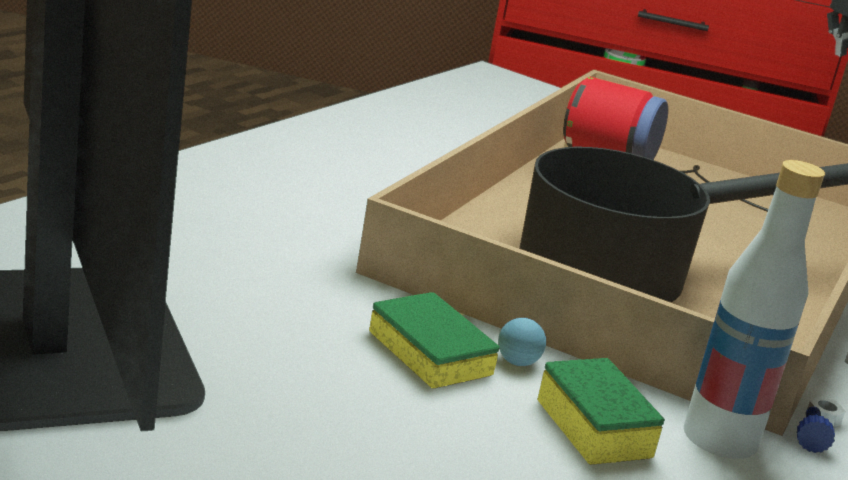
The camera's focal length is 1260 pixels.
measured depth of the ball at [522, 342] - 102.9 cm
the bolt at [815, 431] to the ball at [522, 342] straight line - 24.0 cm
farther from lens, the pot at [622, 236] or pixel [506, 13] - Pixel [506, 13]
